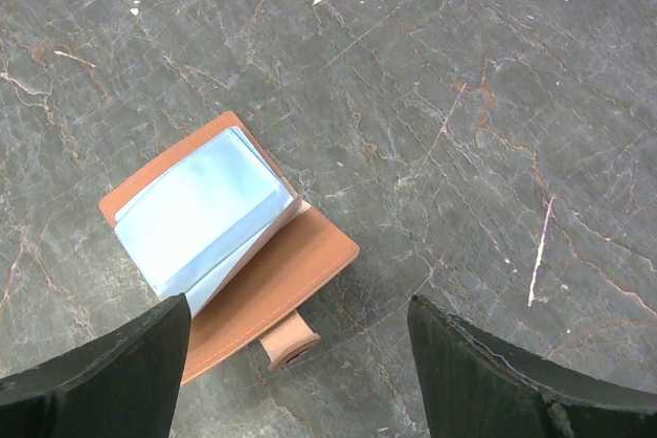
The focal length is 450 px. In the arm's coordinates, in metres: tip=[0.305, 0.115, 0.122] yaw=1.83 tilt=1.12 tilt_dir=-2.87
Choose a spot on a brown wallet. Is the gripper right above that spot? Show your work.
Brown wallet: at (309, 250)
Where the gripper would land: (302, 319)
Gap right in the picture ≈ 0.003 m
Gap up in the picture ≈ 0.034 m
Picture right, in the arm's axes = (cos(yaw), sin(yaw)) = (cos(1.83), sin(1.83)) = (-0.256, 0.967)
Picture up, in the arm's axes = (-sin(yaw), cos(yaw)) = (-0.967, -0.256)
Move = gap right * picture right + gap up * picture up = 0.003 * (-0.256, 0.967) + 0.034 * (-0.967, -0.256) = (-0.034, -0.006) m
Target = tip + move = (0.305, 0.115) + (-0.034, -0.006) = (0.271, 0.109) m
Distance to move = sqrt((-0.034)^2 + (-0.006)^2) = 0.035 m
Lined up (within 0.02 m)? 0.035 >= 0.02, so no
